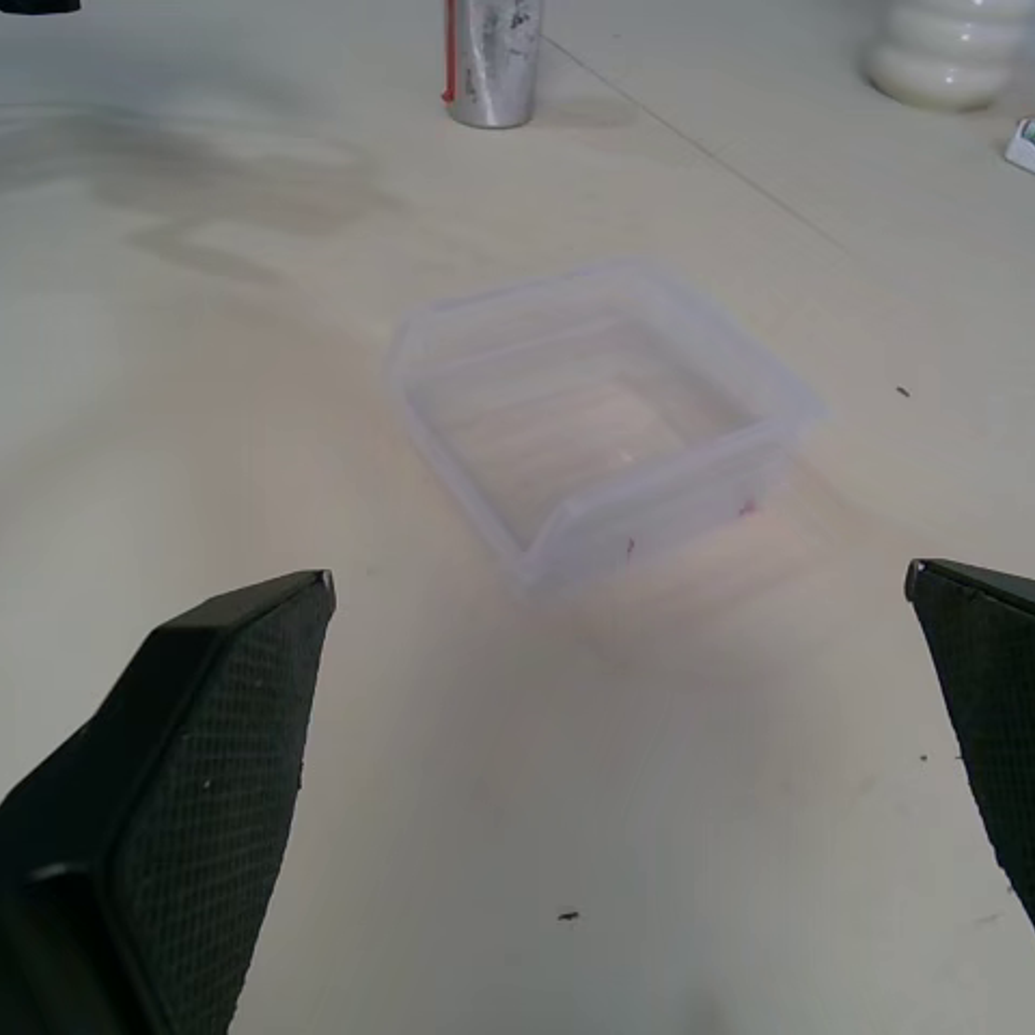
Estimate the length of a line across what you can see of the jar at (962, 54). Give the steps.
Actual size ≈ 9.5 cm
Endpoints: (867, 54), (1016, 54)
Size in pixels = 1016 − 867 = 149 px
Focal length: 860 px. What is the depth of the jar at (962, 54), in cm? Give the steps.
Distance from the camera = focal length × actual size / size in pixels = 860 × 9.5 / 149 = 54.8 cm
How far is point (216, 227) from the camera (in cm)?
39.1
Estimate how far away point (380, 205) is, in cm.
41.5
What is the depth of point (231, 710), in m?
0.072
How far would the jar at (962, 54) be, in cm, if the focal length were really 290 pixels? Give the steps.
Distance from the camera = focal length × actual size / size in pixels = 290 × 9.5 / 149 = 18.5 cm
